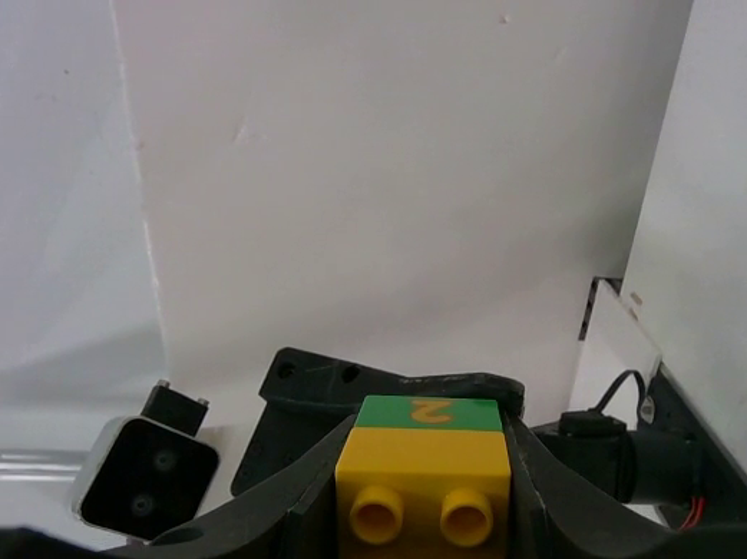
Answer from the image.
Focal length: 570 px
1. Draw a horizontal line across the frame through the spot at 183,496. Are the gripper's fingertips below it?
Nope.
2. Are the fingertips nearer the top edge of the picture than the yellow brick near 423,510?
Yep.
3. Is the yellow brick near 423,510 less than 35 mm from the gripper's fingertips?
Nope.
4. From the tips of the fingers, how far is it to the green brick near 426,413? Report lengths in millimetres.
Roughly 25 mm.
